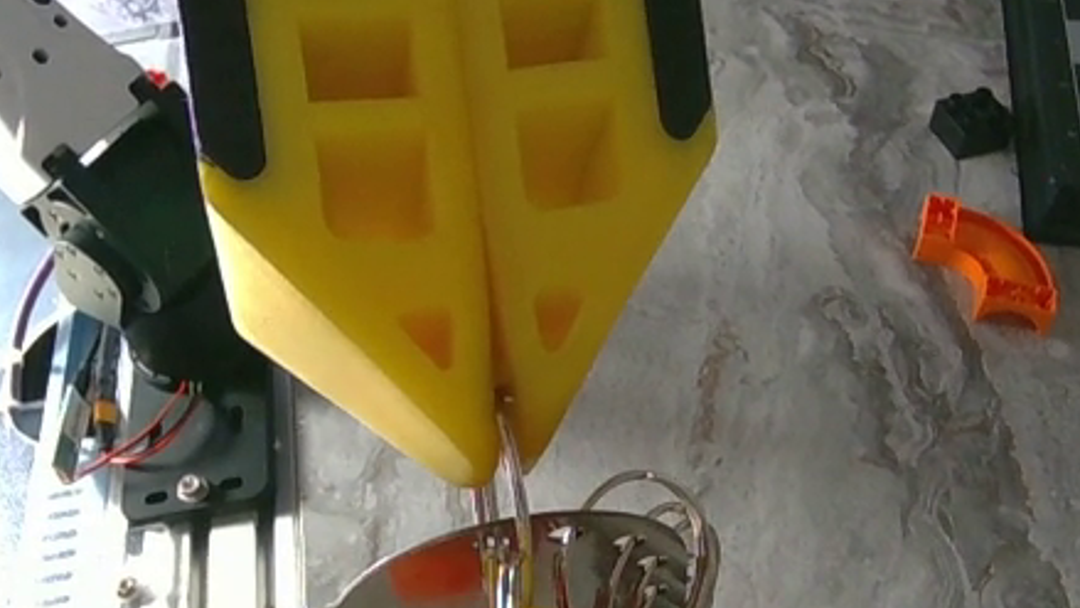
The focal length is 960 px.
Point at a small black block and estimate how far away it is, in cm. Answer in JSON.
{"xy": [970, 124], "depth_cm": 53.1}
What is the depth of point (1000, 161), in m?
0.533
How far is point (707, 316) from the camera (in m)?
0.484
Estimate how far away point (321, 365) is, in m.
0.099
